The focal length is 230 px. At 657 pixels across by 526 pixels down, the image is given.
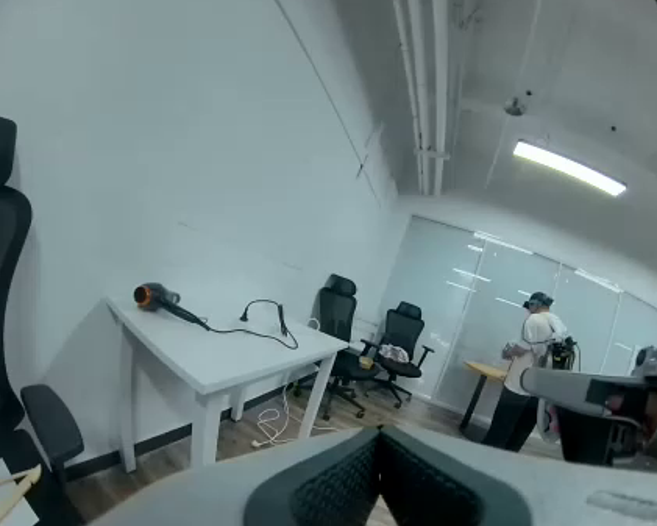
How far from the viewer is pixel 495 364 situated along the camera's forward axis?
2320mm

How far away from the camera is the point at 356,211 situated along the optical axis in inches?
92.61

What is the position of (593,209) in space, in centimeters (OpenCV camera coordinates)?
(372.9, -103.3, 214.6)

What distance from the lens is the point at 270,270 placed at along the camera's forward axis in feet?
4.854

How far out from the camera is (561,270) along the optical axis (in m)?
2.228

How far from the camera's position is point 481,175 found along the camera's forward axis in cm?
293.0

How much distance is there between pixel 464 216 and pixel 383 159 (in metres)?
1.398

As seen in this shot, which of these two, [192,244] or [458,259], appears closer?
[192,244]

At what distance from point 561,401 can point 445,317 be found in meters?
3.028

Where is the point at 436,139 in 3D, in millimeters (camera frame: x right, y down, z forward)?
(1017, -1296, 2160)

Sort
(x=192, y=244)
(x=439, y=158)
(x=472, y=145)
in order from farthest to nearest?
1. (x=472, y=145)
2. (x=439, y=158)
3. (x=192, y=244)

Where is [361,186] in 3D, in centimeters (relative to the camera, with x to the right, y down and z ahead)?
(29.8, -74.8, 228.4)

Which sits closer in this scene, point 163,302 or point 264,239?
point 163,302

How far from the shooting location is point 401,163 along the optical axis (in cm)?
317.4

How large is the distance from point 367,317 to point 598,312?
10.940 feet

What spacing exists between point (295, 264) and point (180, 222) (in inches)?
34.43

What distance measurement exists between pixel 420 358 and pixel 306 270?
2.008m

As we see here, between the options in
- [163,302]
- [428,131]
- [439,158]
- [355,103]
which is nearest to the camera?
[163,302]

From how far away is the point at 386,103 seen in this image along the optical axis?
7.180ft

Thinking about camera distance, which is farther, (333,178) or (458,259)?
(458,259)

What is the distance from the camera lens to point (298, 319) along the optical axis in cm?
189.4

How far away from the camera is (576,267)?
2134mm

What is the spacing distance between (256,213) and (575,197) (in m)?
4.064
